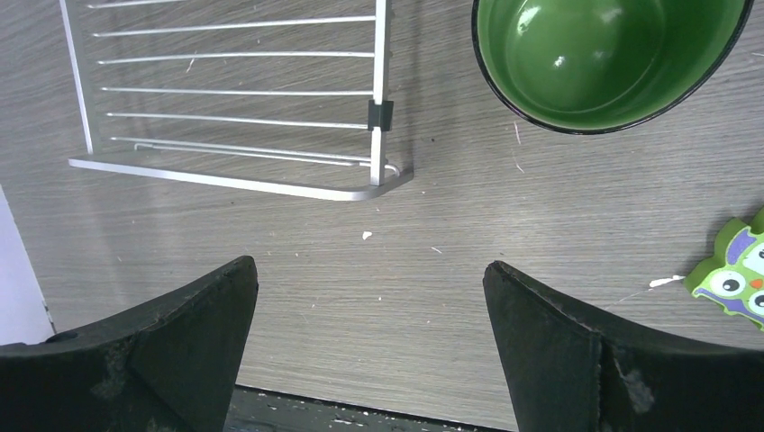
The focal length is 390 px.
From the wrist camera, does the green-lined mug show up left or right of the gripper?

right

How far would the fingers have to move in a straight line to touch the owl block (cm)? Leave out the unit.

24.3

